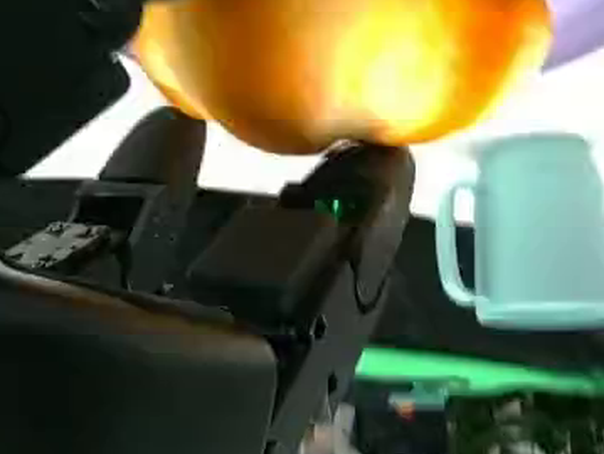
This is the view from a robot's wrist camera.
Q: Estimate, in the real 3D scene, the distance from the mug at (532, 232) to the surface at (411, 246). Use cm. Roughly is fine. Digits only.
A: 48
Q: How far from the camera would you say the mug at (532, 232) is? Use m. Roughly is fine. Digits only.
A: 0.34
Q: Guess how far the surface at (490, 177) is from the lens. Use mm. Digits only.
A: 368
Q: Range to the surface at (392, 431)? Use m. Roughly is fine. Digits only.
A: 3.90
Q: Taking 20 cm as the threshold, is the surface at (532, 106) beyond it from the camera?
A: yes
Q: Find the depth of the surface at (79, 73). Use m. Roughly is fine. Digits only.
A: 0.09
